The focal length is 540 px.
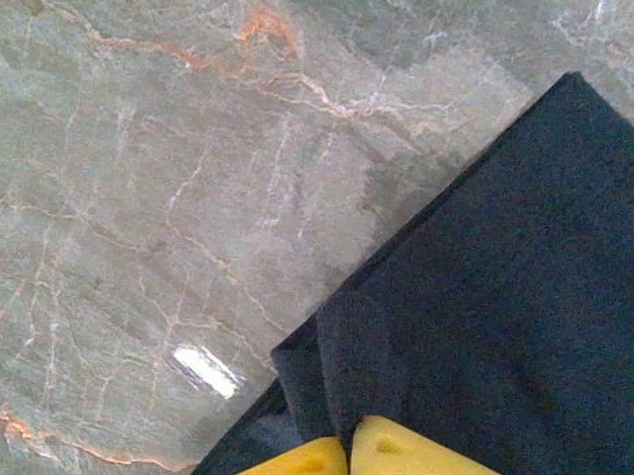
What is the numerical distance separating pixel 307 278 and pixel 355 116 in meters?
0.048

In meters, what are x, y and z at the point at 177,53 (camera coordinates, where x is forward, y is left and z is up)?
(0.156, 0.040, 0.053)

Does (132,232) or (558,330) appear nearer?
(558,330)

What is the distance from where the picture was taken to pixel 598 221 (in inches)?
5.38

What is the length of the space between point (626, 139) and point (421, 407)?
0.091 metres

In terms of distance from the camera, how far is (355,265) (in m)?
0.152

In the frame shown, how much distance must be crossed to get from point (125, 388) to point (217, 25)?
11.3cm

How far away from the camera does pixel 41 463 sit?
0.576 ft

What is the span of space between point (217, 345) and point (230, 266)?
0.024m

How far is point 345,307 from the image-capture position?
14.7 centimetres

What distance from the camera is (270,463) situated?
0.077 m

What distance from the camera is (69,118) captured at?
6.45 inches

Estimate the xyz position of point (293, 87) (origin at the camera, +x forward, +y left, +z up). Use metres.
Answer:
(0.151, 0.006, 0.042)

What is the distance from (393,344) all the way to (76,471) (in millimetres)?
112

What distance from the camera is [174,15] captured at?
0.511ft

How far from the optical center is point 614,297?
13.7 cm

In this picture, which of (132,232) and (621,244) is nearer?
(621,244)

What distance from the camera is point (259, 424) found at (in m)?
0.160

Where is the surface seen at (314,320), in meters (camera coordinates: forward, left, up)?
(0.155, 0.001, -0.024)

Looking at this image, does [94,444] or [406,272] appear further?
[94,444]

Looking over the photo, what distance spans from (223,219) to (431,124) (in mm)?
65
